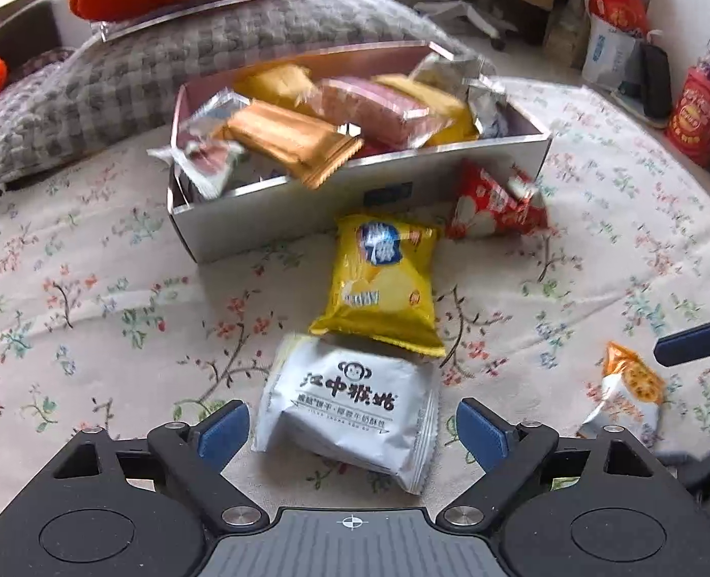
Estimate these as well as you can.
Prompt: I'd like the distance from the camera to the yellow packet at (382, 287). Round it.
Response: 18 cm

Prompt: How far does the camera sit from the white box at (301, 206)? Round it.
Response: 21 cm

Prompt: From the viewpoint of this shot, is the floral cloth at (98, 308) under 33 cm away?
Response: yes

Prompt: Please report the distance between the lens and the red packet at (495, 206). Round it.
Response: 21 cm

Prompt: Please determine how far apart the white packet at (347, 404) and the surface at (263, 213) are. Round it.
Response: 12 cm

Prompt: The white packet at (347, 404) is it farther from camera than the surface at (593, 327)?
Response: no

